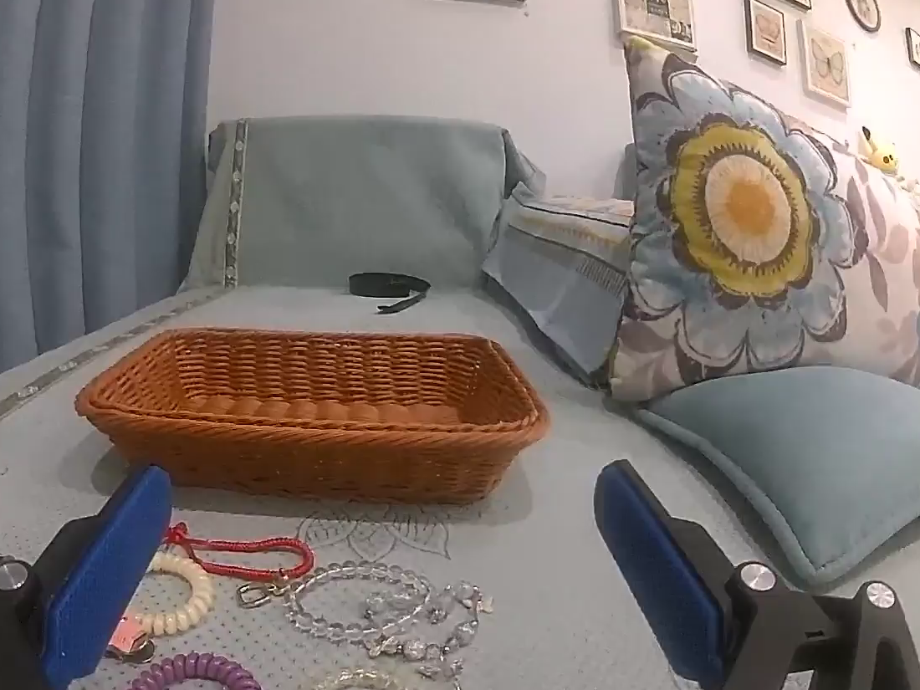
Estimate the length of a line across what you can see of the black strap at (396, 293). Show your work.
Physical size: about 16.7 cm
Opposite edges: (350, 293), (426, 293)
Apparent size = 426 - 350 = 76 px
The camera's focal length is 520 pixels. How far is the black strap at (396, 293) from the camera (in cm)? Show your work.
Distance from the camera = focal length * physical size / apparent size = 520 * 16.7 / 76 = 114.3 cm
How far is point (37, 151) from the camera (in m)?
0.689
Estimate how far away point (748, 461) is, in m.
0.307
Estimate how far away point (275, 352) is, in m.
0.437
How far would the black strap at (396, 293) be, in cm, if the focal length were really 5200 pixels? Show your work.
Distance from the camera = focal length * physical size / apparent size = 5200 * 16.7 / 76 = 1142.6 cm
